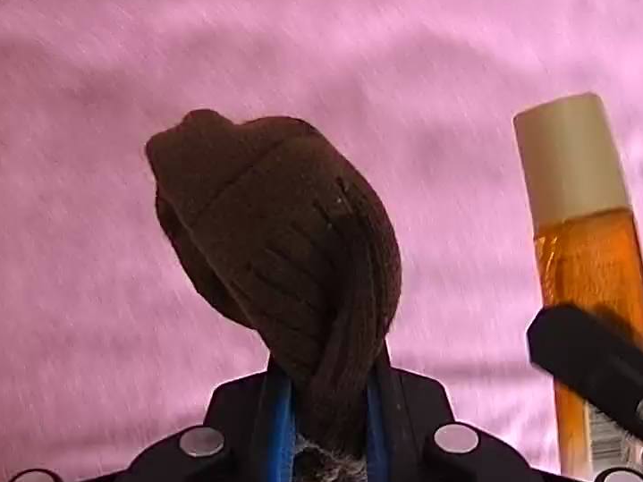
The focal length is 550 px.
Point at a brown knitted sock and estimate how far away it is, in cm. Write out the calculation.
Location: (272, 222)
Endpoints: (251, 328), (398, 254)
Span in the image = √((398 − 251)² + (328 − 254)²) = 165 px
Real span ≈ 2.9 cm
Distance = focal length × real span ÷ span in the image = 550 × 2.9 ÷ 165 = 9.7 cm
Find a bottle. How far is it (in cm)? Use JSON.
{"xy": [585, 234], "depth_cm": 14.2}
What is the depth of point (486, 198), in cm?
29.5
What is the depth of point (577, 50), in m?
0.322
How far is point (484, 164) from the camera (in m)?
0.293
